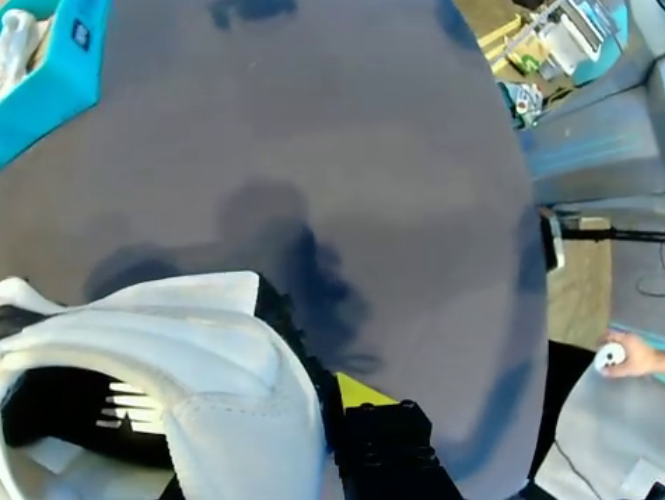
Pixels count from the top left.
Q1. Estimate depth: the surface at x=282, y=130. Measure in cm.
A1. 34.7 centimeters

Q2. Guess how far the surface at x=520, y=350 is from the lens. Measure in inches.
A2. 16.4 inches

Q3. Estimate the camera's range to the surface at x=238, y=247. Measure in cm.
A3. 34.2 centimeters

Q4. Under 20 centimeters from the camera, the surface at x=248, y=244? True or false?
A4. false

